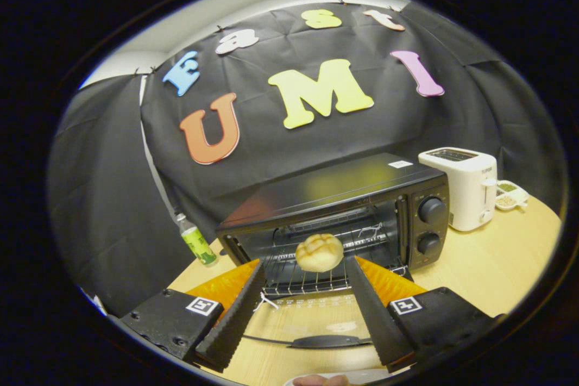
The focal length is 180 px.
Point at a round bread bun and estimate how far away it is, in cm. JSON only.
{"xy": [321, 250], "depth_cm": 22.6}
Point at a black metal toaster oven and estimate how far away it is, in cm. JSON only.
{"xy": [371, 200], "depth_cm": 17.9}
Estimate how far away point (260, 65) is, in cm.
51.1
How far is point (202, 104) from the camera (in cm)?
55.6
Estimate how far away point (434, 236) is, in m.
0.179
